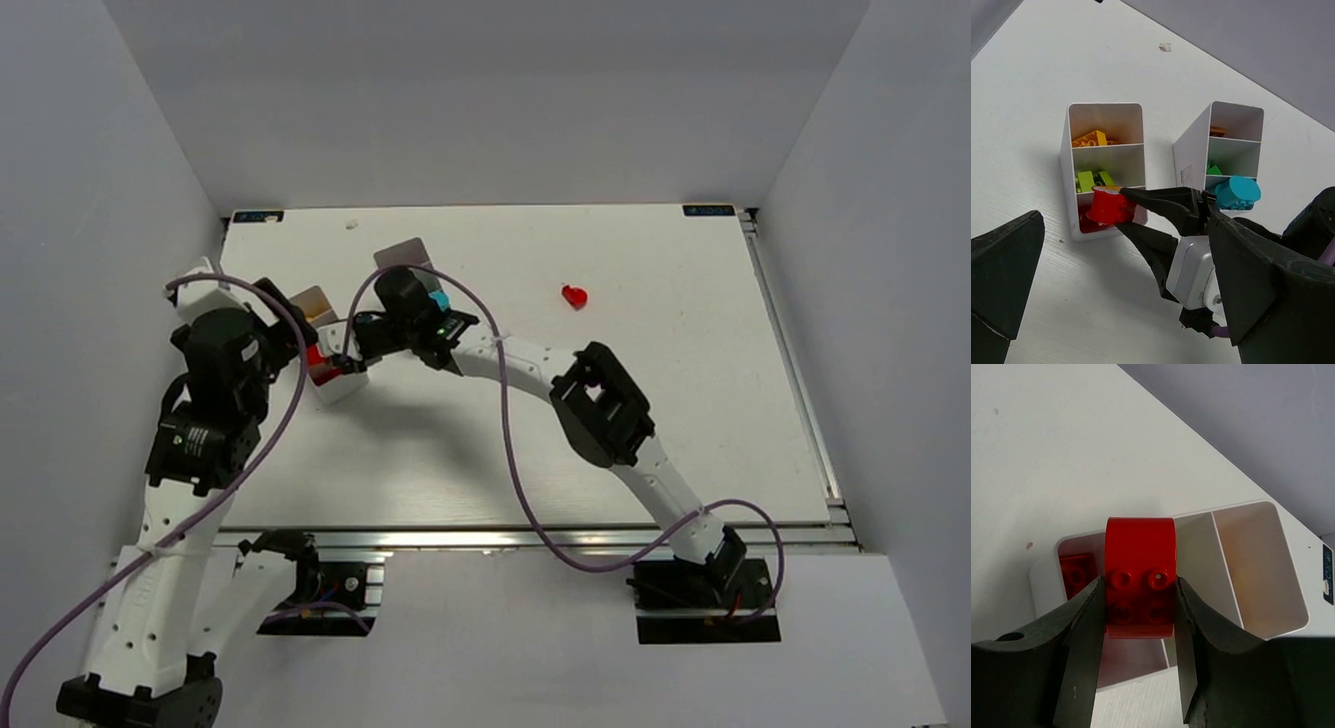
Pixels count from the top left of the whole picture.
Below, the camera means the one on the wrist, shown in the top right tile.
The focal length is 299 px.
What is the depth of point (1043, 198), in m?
0.435
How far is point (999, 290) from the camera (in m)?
0.103
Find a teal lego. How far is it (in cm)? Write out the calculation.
Location: (1237, 192)
Opposite edges: (1213, 192), (1261, 192)
Size in pixels = 1261 − 1213 = 48 px
True size ≈ 7.1 cm
Distance = focal length × true size ÷ size in pixels = 299 × 7.1 ÷ 48 = 44.2 cm
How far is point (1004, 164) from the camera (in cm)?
43.3
